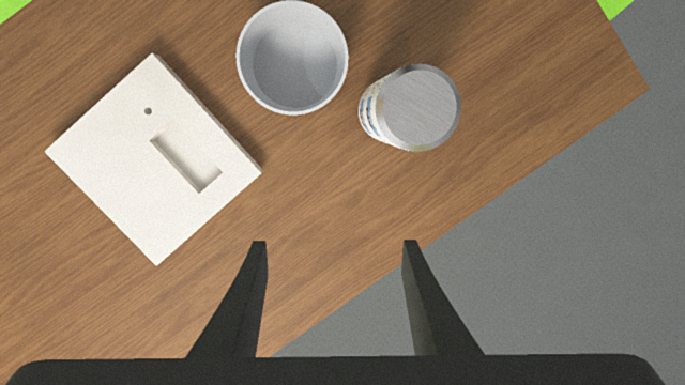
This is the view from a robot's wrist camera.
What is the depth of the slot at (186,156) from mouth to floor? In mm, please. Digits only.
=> 12
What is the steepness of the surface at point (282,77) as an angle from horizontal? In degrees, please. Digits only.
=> 0
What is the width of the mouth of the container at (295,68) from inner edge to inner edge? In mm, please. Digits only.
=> 77
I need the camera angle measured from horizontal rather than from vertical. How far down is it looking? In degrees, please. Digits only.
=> 81
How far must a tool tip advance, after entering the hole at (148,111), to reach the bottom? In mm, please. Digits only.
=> 8
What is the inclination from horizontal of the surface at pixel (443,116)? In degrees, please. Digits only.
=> 0
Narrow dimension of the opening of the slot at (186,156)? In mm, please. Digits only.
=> 27
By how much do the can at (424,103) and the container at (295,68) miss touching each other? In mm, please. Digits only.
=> 20
